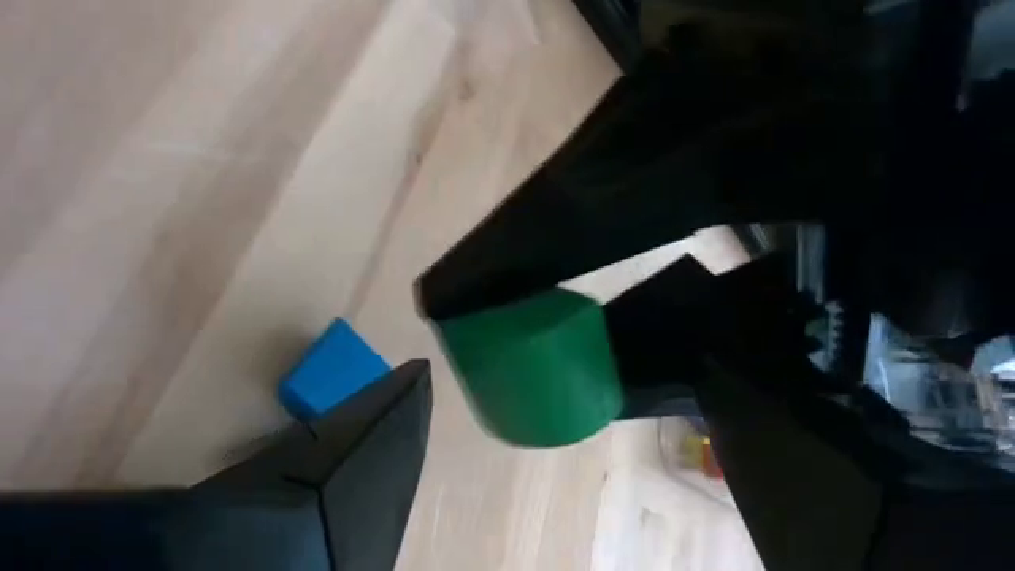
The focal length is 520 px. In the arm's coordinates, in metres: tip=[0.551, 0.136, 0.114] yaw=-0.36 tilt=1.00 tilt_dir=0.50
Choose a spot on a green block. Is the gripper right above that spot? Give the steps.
Green block: at (532, 368)
Where the gripper would land: (563, 374)
Gap right in the image ≈ -0.016 m
Gap up in the image ≈ -0.001 m
Image right, in the arm's axes = (cos(yaw), sin(yaw)) = (cos(-0.36), sin(-0.36)) = (0.936, -0.352)
Image up, in the arm's axes = (-sin(yaw), cos(yaw)) = (0.352, 0.936)
Move = gap right · image right + gap up · image up = -0.016 · (0.936, -0.352) + (-0.001) · (0.352, 0.936) = (-0.015, 0.005) m
New position = tip + move = (0.551, 0.136) + (-0.015, 0.005) = (0.536, 0.141) m
Distance to move = √((-0.015)² + 0.005²) = 0.016 m
Lined up (within 0.02 m)? 0.016 < 0.02, so yes
